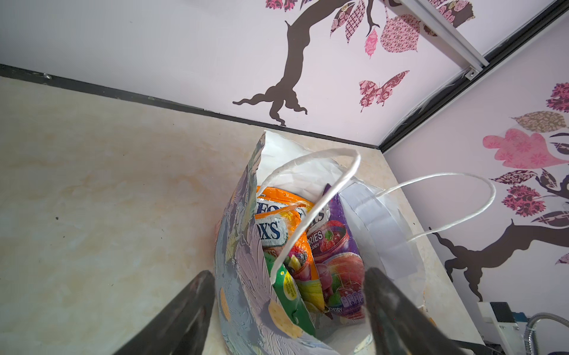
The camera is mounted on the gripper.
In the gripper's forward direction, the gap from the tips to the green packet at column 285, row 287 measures 6.5 cm.
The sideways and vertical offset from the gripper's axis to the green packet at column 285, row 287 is 0.1 cm left and 9.8 cm down.
